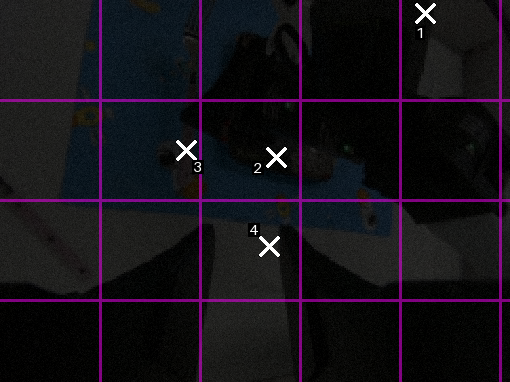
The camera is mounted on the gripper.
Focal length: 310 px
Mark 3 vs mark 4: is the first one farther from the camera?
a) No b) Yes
a
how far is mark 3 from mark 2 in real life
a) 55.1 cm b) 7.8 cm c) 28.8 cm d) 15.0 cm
d
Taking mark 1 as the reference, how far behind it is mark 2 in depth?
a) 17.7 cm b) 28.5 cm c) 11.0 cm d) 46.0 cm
b
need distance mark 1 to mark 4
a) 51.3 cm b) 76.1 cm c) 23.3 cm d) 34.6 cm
d
